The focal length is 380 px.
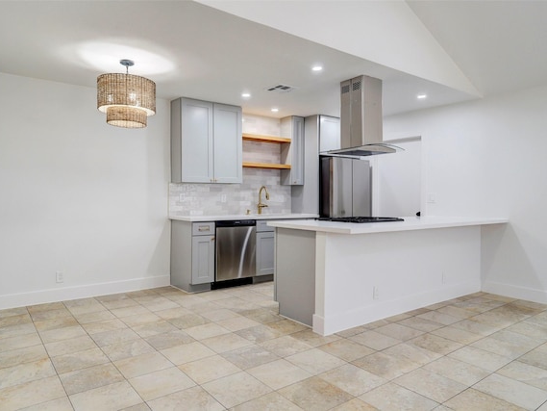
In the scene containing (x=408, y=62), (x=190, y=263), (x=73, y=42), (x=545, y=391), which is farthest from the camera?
(x=190, y=263)

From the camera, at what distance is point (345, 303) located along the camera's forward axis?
3333 mm

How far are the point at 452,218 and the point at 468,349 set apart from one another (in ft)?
7.46

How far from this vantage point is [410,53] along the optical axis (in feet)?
12.8

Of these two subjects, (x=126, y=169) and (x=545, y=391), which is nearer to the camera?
(x=545, y=391)

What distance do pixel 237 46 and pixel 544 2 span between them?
2669mm

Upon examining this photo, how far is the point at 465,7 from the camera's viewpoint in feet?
11.7

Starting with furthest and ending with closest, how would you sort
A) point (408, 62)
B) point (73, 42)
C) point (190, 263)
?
point (190, 263), point (408, 62), point (73, 42)

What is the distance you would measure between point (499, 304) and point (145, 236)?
426 centimetres

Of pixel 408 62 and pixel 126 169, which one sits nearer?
pixel 408 62

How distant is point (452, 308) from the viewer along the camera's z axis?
402cm

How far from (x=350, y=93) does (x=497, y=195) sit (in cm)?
227

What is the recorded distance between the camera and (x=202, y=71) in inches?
154

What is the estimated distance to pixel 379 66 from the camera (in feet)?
12.2

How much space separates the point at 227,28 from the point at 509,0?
254 centimetres

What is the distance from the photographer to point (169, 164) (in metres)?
5.10

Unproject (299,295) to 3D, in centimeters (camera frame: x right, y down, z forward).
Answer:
(24, 81, 348)

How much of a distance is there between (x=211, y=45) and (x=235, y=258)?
263 centimetres

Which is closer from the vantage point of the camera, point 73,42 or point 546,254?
point 73,42

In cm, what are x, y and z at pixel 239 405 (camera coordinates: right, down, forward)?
(-19, 110, 211)

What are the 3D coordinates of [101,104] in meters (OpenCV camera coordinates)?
(-1.53, -0.90, 3.42)

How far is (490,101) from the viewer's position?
473 cm

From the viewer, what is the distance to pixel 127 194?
4.75 metres
